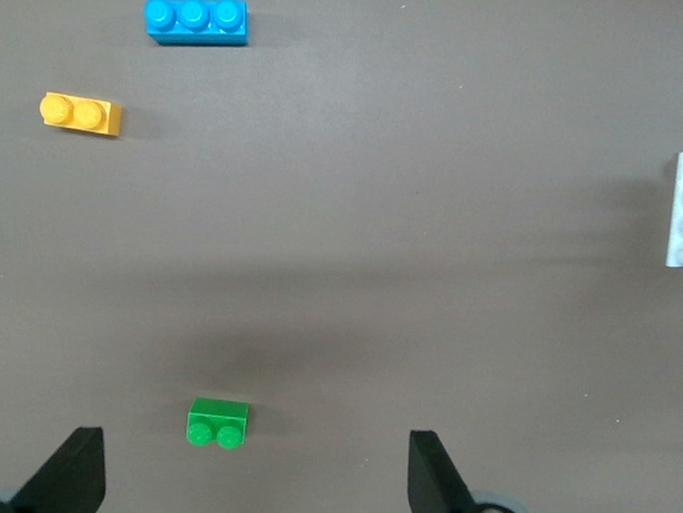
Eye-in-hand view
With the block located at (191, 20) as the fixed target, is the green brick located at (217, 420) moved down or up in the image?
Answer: Up
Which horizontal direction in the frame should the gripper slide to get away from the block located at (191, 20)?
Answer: Right
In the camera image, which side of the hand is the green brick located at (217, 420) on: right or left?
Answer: Left
